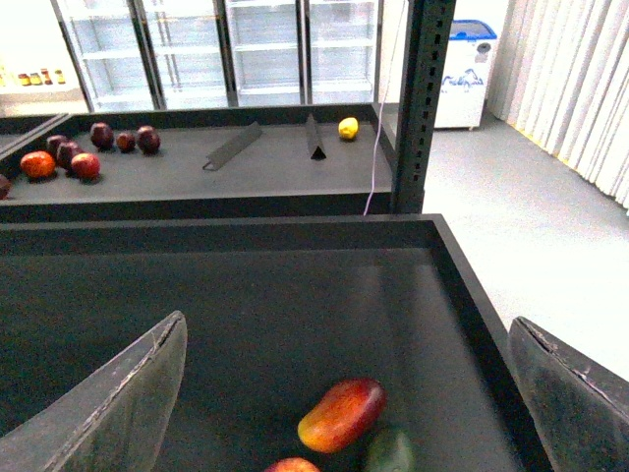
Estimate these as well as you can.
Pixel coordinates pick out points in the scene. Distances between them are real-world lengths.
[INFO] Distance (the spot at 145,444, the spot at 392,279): 703 mm
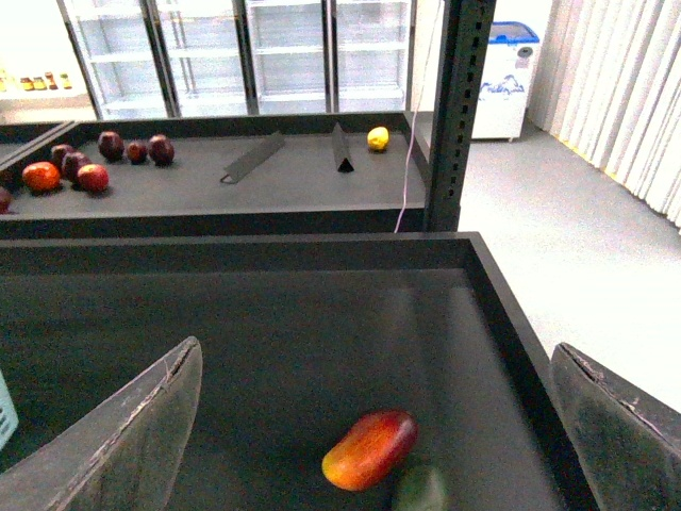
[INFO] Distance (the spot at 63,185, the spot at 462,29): 1145 mm
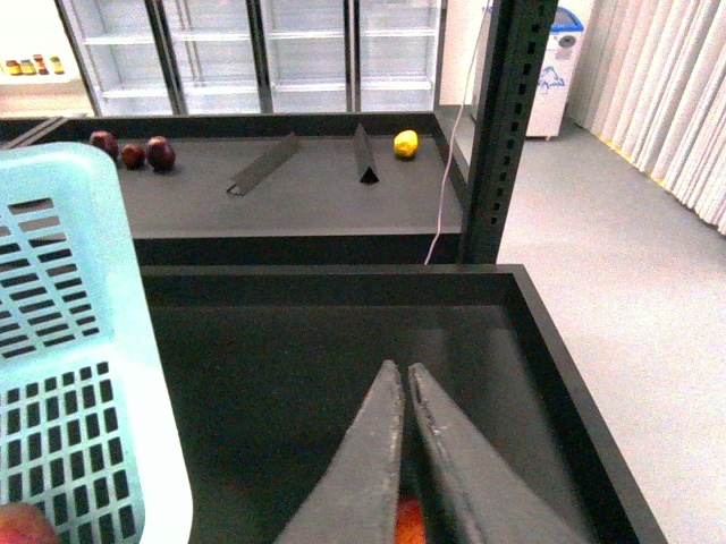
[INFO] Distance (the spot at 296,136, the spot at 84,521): 1283 mm
